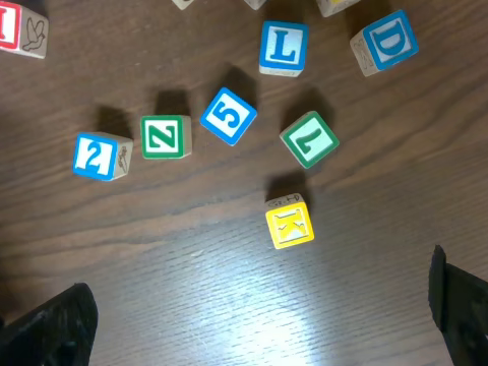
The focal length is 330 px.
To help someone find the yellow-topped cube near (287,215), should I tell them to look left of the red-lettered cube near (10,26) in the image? No
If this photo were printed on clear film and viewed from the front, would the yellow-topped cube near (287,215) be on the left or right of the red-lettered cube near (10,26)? Right
